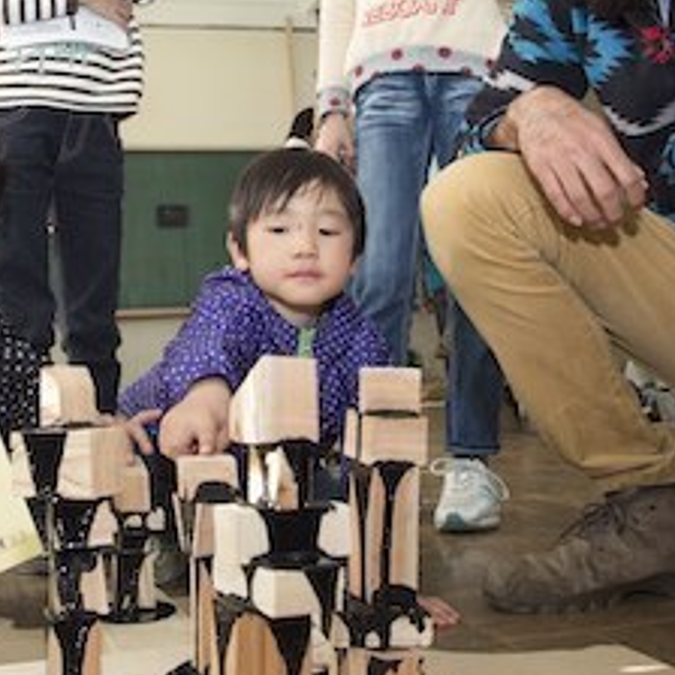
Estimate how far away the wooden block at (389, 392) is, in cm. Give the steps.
Endpoints: (357, 389), (423, 389)
Actual size ~ 4.6 cm
Size in pixels = 423 - 357 = 66 px
Focal length ~ 1130 px
Depth = focal length * actual size / size in pixels = 1130 * 4.6 / 66 = 78.8 cm
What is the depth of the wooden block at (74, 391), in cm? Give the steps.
Endpoints: (69, 364), (69, 426)
Actual size ~ 4.5 cm
Size in pixels = 426 - 364 = 62 px
Depth = focal length * actual size / size in pixels = 1130 * 4.5 / 62 = 82.0 cm
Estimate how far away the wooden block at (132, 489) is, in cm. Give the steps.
Endpoints: (133, 458), (133, 514)
Actual size ~ 4.9 cm
Size in pixels = 514 - 458 = 56 px
Depth = focal length * actual size / size in pixels = 1130 * 4.9 / 56 = 98.9 cm
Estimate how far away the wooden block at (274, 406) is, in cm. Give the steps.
Endpoints: (231, 402), (320, 402)
Actual size ~ 5.1 cm
Size in pixels = 320 - 231 = 89 px
Depth = focal length * actual size / size in pixels = 1130 * 5.1 / 89 = 64.8 cm
